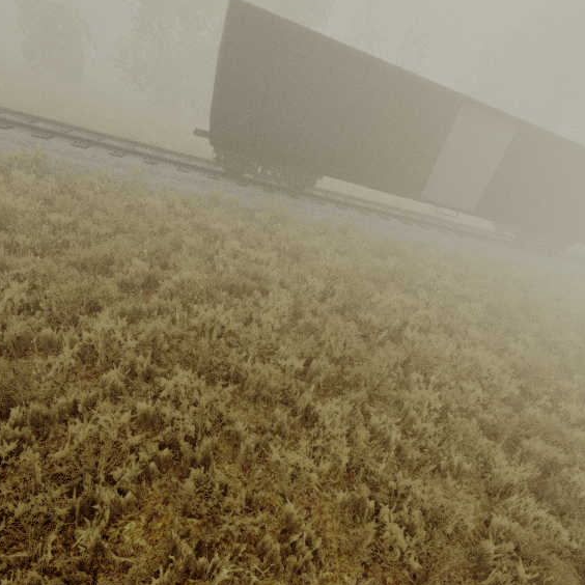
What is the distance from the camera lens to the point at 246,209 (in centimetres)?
1054

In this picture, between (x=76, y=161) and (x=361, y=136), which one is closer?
(x=76, y=161)

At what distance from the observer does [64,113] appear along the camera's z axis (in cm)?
1518

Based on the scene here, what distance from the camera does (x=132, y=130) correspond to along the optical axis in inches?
593

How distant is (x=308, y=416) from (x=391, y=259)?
594 cm

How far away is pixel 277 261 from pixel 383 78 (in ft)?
23.1

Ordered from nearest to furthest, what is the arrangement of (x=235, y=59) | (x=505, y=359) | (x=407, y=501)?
1. (x=407, y=501)
2. (x=505, y=359)
3. (x=235, y=59)

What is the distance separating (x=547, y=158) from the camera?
12.9 metres

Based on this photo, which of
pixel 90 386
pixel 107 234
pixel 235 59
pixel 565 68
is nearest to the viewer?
pixel 90 386

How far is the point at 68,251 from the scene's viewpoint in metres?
5.68

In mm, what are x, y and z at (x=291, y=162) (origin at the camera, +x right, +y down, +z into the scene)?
(1, -4345, 11050)

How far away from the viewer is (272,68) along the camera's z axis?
9573mm

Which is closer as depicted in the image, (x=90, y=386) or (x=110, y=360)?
(x=90, y=386)

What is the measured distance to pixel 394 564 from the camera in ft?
10.2

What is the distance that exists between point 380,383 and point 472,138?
1528 cm

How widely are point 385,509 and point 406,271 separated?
7.00 meters

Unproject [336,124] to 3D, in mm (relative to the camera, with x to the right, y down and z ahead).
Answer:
(1450, -5452, 10713)

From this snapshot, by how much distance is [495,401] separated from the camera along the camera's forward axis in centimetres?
551

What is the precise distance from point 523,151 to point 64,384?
625 inches

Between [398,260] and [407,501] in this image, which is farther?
[398,260]

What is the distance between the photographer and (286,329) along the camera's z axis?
5923 millimetres

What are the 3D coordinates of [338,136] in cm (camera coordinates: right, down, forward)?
(154, -516, 1088)
